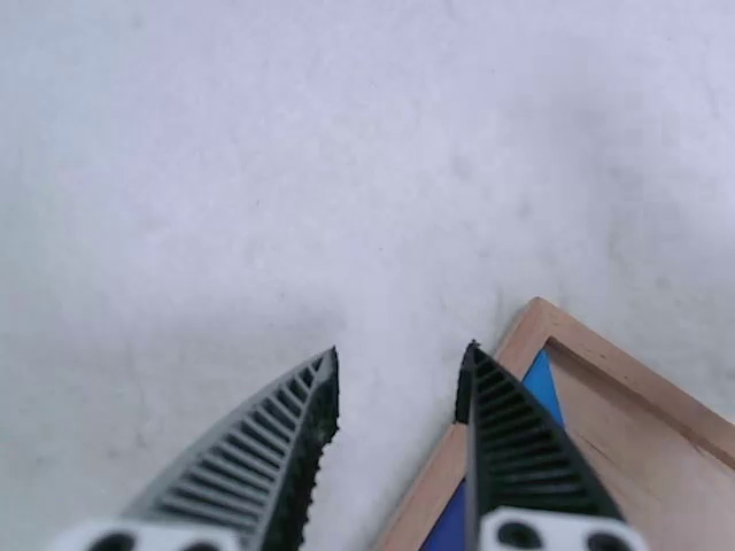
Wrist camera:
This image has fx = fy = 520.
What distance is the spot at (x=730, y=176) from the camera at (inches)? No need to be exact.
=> 7 in
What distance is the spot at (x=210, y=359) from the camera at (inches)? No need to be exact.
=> 6 in
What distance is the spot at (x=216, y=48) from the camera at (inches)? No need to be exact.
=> 7 in
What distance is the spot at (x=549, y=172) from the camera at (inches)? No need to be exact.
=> 7 in
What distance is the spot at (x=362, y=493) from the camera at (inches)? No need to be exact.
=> 6 in
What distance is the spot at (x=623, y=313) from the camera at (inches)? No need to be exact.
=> 7 in
